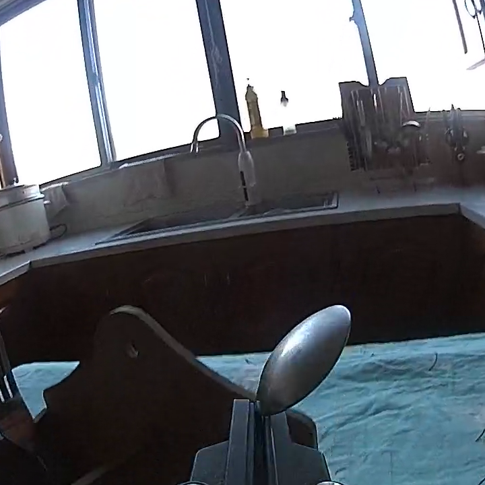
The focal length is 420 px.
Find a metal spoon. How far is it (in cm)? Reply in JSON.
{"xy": [309, 351], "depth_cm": 11.4}
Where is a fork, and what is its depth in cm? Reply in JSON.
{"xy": [6, 408], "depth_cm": 17.2}
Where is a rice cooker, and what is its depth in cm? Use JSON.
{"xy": [17, 207], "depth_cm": 157.6}
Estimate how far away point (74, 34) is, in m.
1.705
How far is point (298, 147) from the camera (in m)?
1.533
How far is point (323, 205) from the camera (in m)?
1.231
